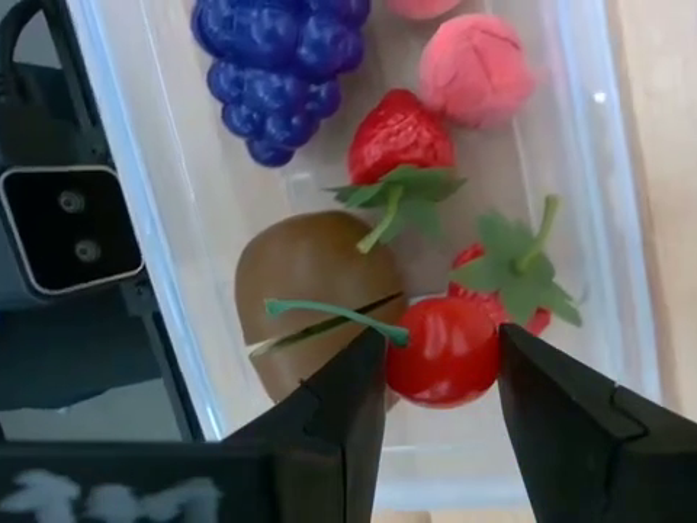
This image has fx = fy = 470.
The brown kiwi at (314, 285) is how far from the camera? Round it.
That's 0.13 m.
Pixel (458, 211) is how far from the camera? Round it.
That's 0.15 m.
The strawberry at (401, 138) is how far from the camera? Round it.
That's 0.13 m.
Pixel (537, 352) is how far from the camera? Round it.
That's 0.09 m.
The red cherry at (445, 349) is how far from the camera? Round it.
That's 0.10 m.
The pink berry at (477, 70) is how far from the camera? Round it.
That's 0.12 m.
